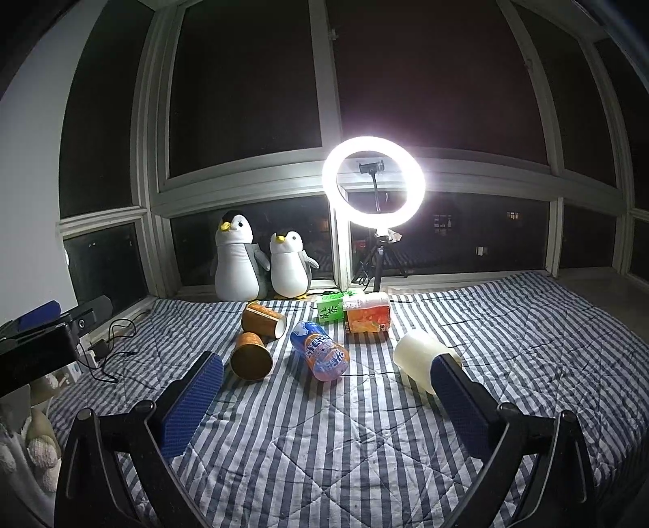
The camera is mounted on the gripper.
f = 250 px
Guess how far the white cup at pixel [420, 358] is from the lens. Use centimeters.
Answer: Roughly 34.7 cm
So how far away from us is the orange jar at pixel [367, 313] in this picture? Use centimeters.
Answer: Roughly 50.6 cm
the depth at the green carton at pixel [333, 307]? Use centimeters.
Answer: Roughly 59.2 cm
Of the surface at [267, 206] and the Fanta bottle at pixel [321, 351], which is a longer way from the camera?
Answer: The surface at [267, 206]
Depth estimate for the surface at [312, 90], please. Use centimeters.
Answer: Roughly 64.6 cm
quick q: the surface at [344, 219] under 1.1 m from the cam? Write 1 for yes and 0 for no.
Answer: 1
